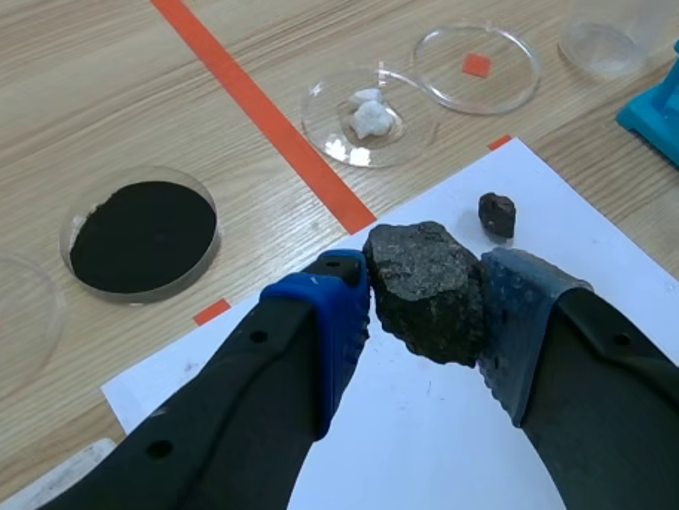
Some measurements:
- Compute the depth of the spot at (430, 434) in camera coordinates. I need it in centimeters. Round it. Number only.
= 29
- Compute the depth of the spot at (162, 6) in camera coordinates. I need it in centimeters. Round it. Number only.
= 46
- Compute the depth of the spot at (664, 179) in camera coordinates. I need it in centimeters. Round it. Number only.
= 37
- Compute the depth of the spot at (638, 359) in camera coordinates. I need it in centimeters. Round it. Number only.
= 9
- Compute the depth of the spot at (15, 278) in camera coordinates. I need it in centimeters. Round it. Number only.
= 34
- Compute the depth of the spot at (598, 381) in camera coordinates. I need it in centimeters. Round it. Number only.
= 10
